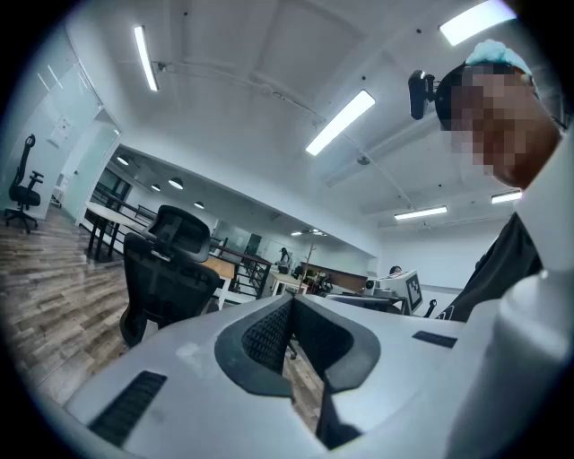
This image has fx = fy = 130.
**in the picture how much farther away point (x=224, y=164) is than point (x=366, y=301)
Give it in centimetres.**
Approximately 246 centimetres

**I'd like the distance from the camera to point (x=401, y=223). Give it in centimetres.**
Approximately 347 centimetres

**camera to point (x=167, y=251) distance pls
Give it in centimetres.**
Approximately 43 centimetres

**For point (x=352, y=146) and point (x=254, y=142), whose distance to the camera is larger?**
Point (x=254, y=142)

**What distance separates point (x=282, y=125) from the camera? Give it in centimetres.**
Approximately 240 centimetres

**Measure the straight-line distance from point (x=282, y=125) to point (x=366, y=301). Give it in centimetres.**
Approximately 319 centimetres

